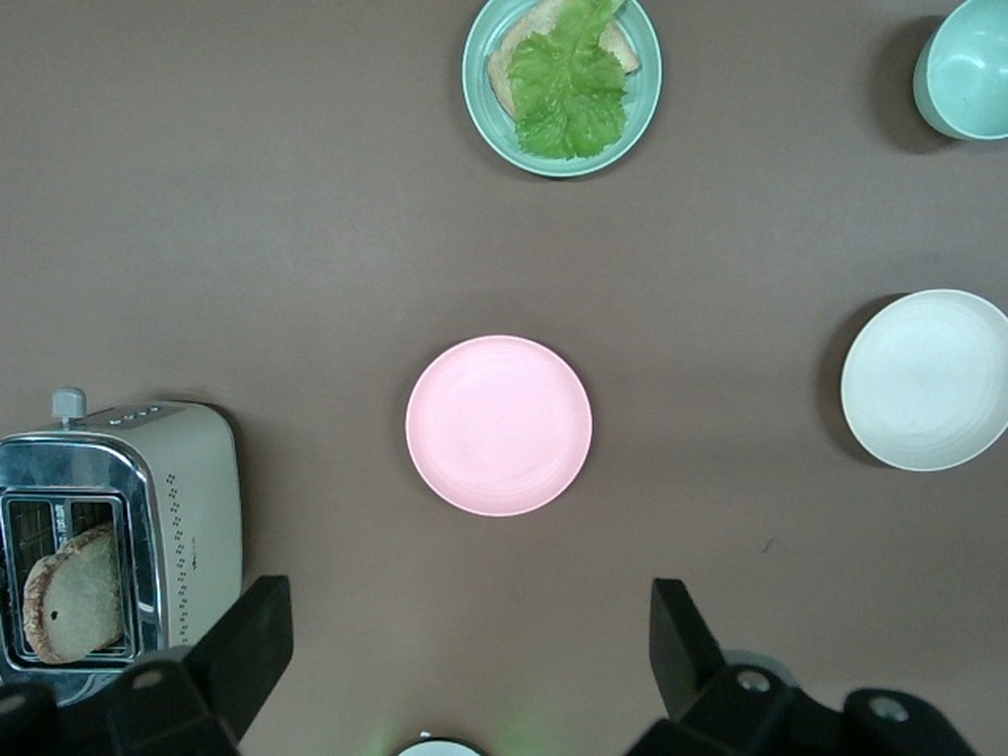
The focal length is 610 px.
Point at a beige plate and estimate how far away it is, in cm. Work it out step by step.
Location: (931, 380)
Opposite edges: (923, 290), (923, 471)
Apparent size = 471 - 290 = 181 px
Physical size ≈ 19.5 cm
Distance = focal length · physical size / apparent size = 610 · 19.5 / 181 = 65.7 cm
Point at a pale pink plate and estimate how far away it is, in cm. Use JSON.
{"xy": [500, 426], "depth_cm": 67.2}
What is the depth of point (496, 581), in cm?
70.1
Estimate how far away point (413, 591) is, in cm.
70.2
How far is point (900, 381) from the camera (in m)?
0.655
